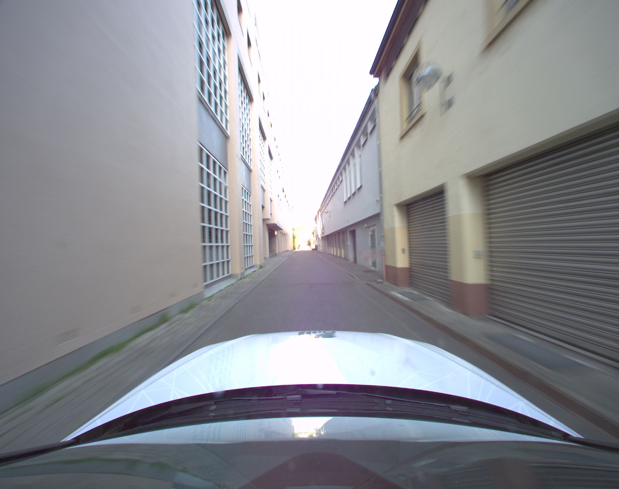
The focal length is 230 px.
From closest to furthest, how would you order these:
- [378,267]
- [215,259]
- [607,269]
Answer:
[607,269] → [215,259] → [378,267]

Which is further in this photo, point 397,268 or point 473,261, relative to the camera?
point 397,268

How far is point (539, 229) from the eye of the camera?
3.66 m

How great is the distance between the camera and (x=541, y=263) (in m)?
3.63

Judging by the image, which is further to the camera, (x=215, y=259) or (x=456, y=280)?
(x=215, y=259)

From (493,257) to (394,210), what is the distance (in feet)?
12.9

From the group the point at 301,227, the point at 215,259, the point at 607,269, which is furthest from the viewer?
the point at 301,227

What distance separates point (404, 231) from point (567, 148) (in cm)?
502

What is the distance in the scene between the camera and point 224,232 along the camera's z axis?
957 centimetres

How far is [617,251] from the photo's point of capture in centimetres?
275

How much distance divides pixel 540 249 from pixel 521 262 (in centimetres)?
40

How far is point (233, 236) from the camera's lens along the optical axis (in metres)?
9.78

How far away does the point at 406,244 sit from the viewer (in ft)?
26.7

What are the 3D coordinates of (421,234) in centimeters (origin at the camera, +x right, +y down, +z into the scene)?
(339, -28, 729)

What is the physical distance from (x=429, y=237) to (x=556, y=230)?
3.39 metres

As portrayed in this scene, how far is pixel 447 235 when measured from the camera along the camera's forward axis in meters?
5.23

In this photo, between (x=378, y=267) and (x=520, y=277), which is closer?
(x=520, y=277)

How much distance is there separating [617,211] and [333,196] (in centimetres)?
2097

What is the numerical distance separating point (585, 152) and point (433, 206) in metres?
3.53

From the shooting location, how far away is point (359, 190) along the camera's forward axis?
43.0ft

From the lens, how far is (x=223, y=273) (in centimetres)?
879

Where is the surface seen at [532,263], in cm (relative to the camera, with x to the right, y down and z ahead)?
(359, 33, 380)

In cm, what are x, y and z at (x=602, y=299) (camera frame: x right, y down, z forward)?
(364, 70, 292)
